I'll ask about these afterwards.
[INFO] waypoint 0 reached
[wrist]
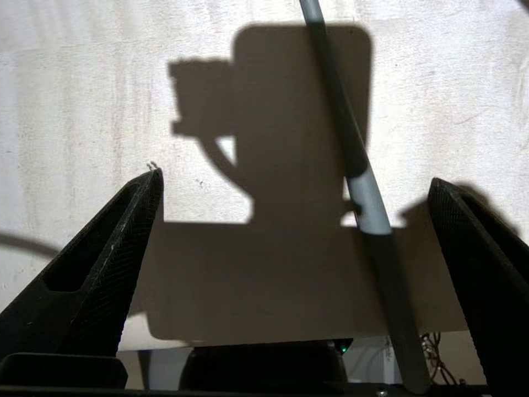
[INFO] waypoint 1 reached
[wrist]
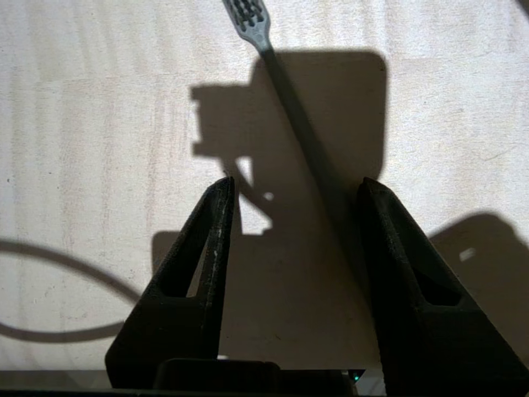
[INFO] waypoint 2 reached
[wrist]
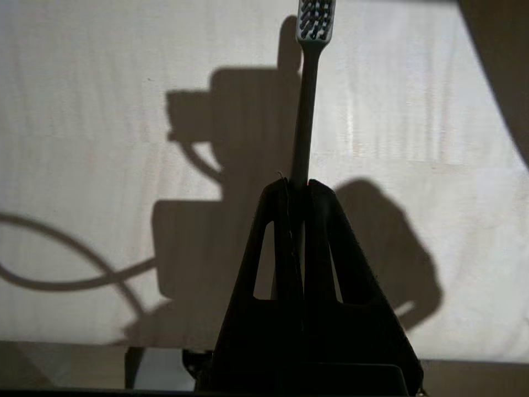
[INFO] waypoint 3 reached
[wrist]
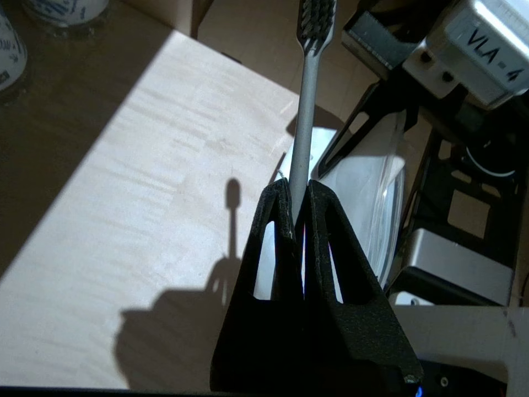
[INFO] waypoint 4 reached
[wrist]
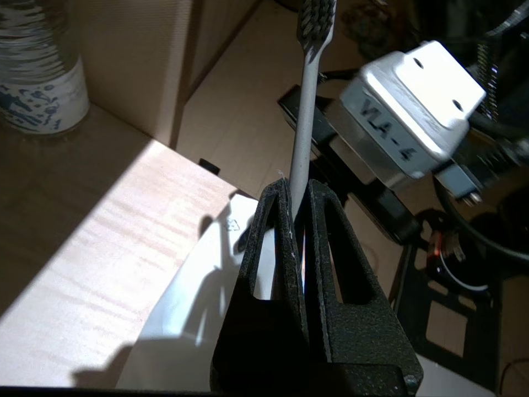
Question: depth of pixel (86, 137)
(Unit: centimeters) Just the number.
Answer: 31.8

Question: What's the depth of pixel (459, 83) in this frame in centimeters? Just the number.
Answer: 13.3

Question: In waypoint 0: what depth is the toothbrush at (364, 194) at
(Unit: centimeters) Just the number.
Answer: 12.5

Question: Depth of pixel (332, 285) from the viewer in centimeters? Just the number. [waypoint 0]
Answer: 13.6

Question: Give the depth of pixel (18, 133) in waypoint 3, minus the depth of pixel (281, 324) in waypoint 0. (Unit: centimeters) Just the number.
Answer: 13.9

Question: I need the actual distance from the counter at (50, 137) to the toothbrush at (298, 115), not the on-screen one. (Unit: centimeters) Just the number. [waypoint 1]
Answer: 9.1

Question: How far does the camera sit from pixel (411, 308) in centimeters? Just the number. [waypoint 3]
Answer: 38.5

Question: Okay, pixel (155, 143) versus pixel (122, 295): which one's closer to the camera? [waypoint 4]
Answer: pixel (122, 295)

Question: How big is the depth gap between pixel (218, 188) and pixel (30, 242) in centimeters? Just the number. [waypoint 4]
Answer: 7.4

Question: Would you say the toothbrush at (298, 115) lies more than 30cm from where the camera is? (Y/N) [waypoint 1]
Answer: N

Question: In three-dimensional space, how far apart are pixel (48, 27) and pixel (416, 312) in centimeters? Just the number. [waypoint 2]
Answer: 23.7

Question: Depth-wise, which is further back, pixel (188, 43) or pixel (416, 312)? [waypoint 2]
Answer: pixel (416, 312)

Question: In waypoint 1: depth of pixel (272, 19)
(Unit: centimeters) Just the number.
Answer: 11.6

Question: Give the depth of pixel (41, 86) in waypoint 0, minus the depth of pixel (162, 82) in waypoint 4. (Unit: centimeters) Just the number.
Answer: -15.6

